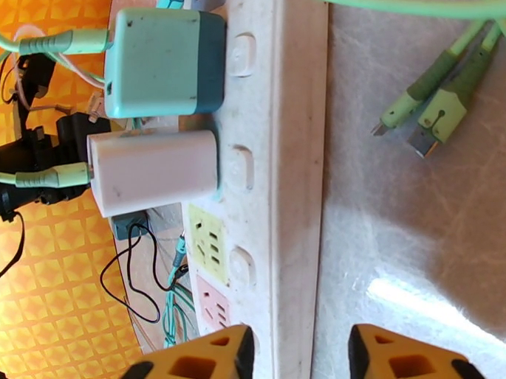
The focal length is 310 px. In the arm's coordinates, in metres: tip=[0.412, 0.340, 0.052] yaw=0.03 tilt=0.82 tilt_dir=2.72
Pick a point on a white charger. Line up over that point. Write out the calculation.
White charger: pixel (153, 170)
Going straight down, the gripper lands at: (374, 282)
Error right in the image ~ -0.056 m
Error up in the image ~ 0.048 m
Image right, in the arm's axes = (cos(yaw), sin(yaw)) = (cos(0.03), sin(0.03)) = (1.000, 0.030)
Image up, in the arm's axes = (-sin(yaw), cos(yaw)) = (-0.030, 1.000)
Move = error right * image right + error up * image up = -0.056 * (1.000, 0.030) + 0.048 * (-0.030, 1.000) = (-0.057, 0.046) m
Goal = tip + move = (0.412, 0.340) + (-0.057, 0.046) = (0.355, 0.386) m
Length of the move = sqrt((-0.057)**2 + 0.046**2) = 0.073 m
Lined up already (within 0.02 m)? 0.073 >= 0.02, so no
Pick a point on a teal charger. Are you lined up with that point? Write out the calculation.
Teal charger: pixel (164, 63)
Going straight down, the gripper lands at: (374, 282)
Error right in the image ~ -0.048 m
Error up in the image ~ 0.085 m
Image right, in the arm's axes = (cos(yaw), sin(yaw)) = (cos(0.03), sin(0.03)) = (1.000, 0.030)
Image up, in the arm's axes = (-sin(yaw), cos(yaw)) = (-0.030, 1.000)
Move = error right * image right + error up * image up = -0.048 * (1.000, 0.030) + 0.085 * (-0.030, 1.000) = (-0.051, 0.084) m
Goal = tip + move = (0.412, 0.340) + (-0.051, 0.084) = (0.361, 0.424) m
Length of the move = sqrt((-0.051)**2 + 0.084**2) = 0.098 m
Lined up (within 0.02 m)? 0.098 >= 0.02, so no
